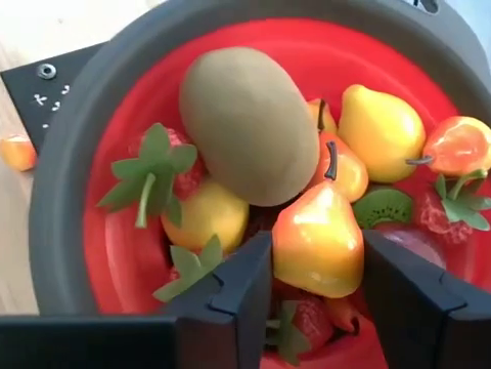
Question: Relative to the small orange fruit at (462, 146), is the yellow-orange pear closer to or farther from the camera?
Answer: Closer.

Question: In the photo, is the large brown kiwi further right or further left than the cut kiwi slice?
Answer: Left.

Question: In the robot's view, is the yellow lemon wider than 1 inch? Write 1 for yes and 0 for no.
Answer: 1

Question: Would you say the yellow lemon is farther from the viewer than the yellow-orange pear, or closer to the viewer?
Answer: Farther.

